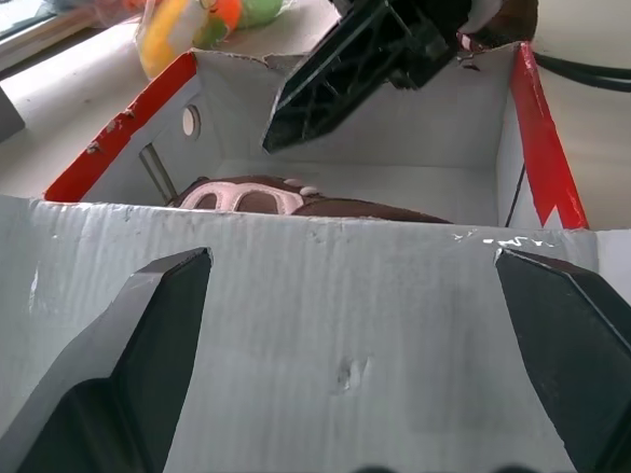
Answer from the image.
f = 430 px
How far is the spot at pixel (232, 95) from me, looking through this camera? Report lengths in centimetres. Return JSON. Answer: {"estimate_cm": 26.9}
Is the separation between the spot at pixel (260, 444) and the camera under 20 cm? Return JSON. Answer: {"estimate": true}
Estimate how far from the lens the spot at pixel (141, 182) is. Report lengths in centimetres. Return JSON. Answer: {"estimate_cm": 21.2}
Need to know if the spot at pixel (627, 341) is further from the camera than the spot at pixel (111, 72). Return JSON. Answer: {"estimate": false}
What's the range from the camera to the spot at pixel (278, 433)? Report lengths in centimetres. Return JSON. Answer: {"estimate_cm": 11.0}
